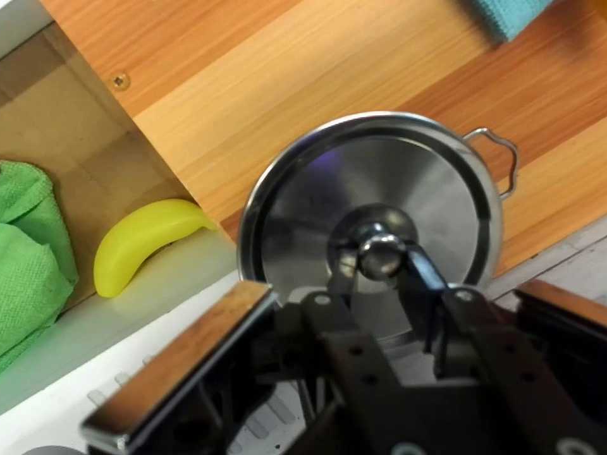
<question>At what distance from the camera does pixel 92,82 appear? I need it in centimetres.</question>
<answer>27.4 centimetres</answer>
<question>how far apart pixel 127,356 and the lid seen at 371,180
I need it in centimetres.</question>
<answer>16.9 centimetres</answer>
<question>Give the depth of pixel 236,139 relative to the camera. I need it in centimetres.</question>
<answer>20.6 centimetres</answer>
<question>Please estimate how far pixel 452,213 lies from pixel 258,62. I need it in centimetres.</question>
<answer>10.1 centimetres</answer>
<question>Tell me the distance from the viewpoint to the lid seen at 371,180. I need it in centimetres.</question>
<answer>16.6 centimetres</answer>
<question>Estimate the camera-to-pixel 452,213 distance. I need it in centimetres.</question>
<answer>17.4 centimetres</answer>
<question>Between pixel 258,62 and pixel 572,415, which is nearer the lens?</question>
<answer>Pixel 572,415</answer>
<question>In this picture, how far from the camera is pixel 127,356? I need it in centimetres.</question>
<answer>24.9 centimetres</answer>
